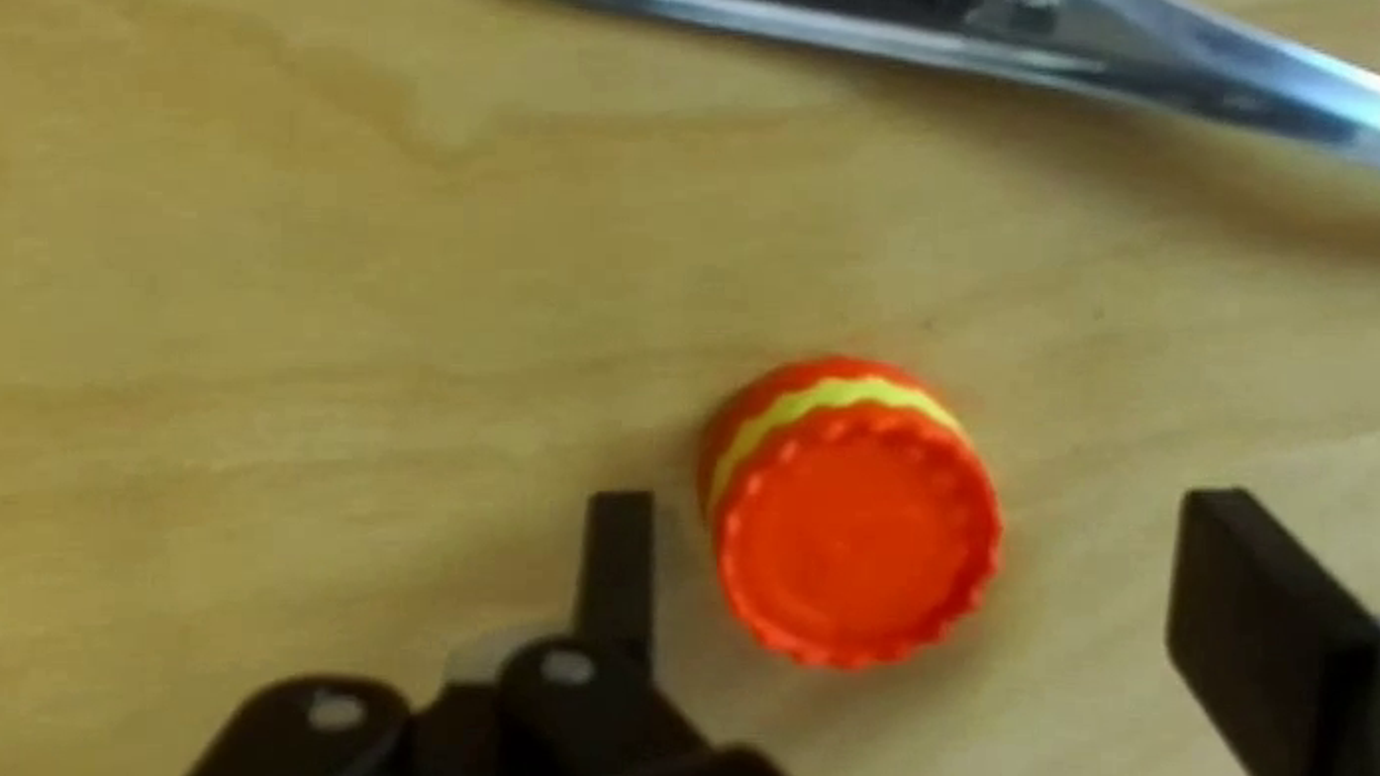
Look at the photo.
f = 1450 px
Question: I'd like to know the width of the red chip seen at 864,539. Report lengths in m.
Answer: 0.031 metres.

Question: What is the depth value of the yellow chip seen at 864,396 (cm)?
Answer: 15.7 centimetres.

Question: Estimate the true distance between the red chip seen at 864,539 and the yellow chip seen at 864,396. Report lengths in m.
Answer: 0.016 metres.

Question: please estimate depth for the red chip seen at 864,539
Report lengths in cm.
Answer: 15.8 centimetres.

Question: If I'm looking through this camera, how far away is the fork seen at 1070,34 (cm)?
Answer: 14.8 centimetres.

